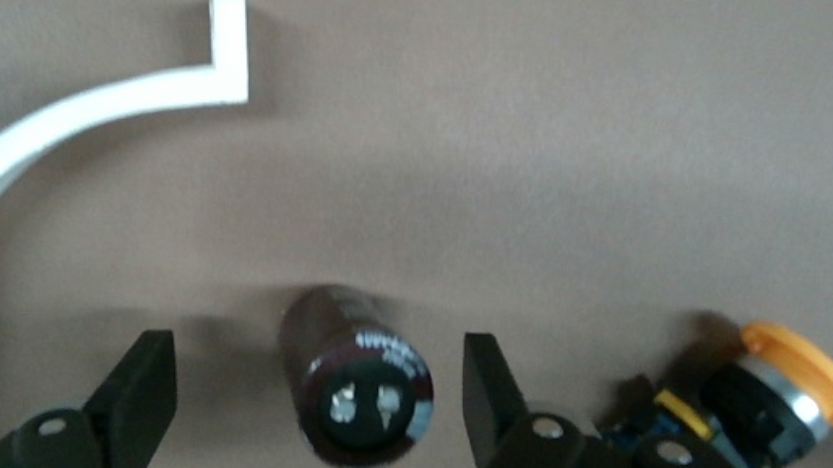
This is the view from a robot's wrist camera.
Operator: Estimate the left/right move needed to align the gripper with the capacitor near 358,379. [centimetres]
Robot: In the left-right direction, the capacitor near 358,379 is displaced from the claw by 1 centimetre right.
